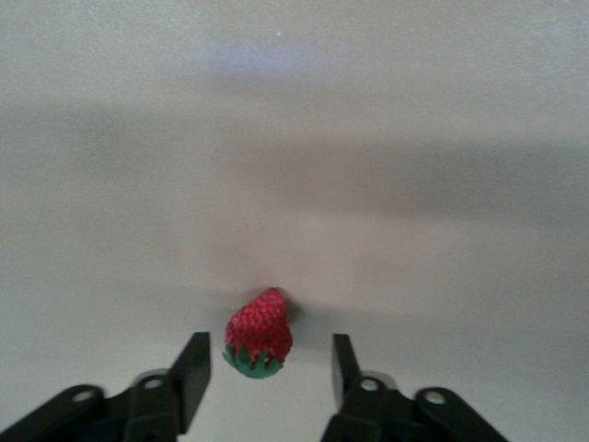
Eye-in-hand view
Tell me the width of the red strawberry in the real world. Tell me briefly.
About 3.1 centimetres, judging by the image.
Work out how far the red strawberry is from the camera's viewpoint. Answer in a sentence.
The camera is 15.4 centimetres from the red strawberry.
